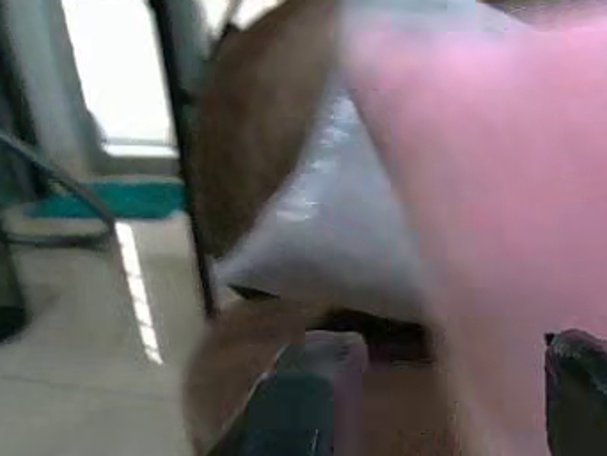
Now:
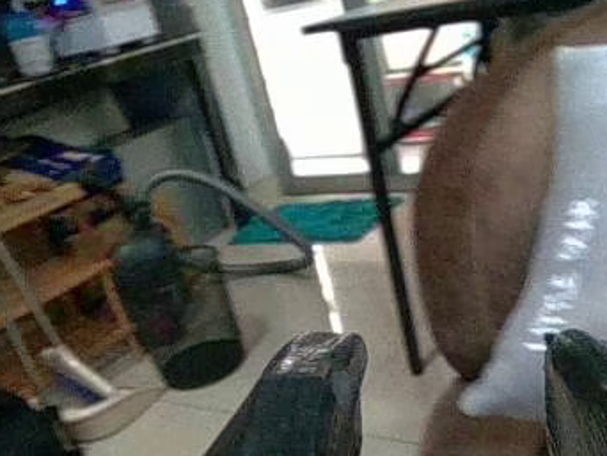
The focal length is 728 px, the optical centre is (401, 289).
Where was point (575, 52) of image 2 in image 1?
out of view
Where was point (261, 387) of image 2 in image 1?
on the gripper
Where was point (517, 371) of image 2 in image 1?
[272, 241]
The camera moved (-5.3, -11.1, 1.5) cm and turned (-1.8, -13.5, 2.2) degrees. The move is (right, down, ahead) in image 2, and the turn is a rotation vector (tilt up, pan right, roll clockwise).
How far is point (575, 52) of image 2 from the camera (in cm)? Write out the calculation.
In image 1: out of view, so can't triangulate
Estimated depth ≈ 72.2 cm
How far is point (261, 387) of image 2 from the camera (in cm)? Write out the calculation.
In image 1: it moves with the camera, so can't triangulate
Estimated depth ≈ 7.9 cm
